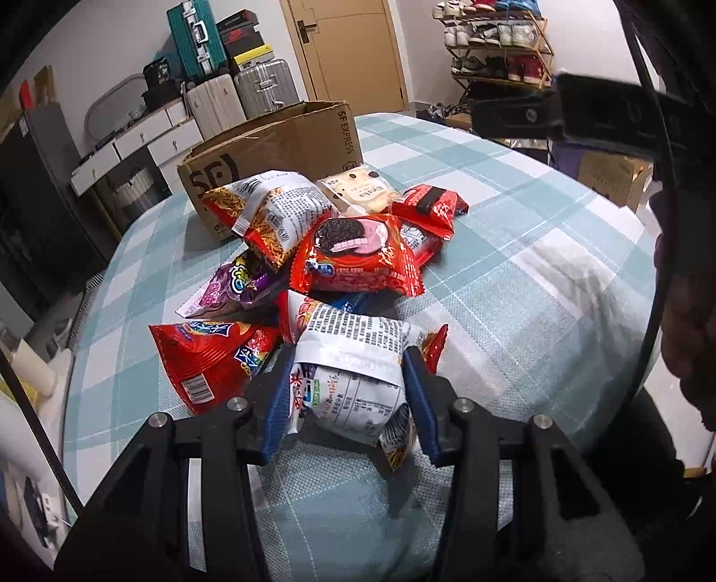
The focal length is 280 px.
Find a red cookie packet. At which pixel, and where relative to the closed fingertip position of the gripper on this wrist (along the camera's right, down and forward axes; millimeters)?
[358,254], offset (4, -51, 34)

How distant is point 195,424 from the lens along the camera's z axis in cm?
6.7

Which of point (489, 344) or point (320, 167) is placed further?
point (320, 167)

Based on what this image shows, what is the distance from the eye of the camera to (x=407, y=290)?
16.3 centimetres

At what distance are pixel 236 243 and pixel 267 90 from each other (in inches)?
75.54

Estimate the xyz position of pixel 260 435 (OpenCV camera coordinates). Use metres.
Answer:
(-0.026, 0.043, 0.066)

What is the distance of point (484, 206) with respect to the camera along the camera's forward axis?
0.283 metres

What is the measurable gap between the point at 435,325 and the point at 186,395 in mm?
168

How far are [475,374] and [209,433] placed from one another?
15.3cm

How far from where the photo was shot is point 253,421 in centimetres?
7.0

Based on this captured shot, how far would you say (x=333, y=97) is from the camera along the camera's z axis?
233.4cm

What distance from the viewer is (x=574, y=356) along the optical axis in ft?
0.469

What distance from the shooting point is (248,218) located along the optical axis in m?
0.175

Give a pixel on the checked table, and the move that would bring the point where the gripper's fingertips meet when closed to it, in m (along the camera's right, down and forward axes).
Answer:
[515,277], offset (0.137, -0.039, 0.073)

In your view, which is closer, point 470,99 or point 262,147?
point 262,147

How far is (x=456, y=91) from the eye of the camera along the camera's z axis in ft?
6.362

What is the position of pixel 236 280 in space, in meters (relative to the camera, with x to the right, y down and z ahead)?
(-0.083, -0.001, 0.185)

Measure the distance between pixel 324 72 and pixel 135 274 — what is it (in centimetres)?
269.1

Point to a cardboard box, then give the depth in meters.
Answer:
(277, 147), 0.303 meters

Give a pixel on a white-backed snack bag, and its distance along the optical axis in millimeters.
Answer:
(353, 362), 110 millimeters

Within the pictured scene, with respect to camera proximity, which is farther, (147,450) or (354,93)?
(354,93)
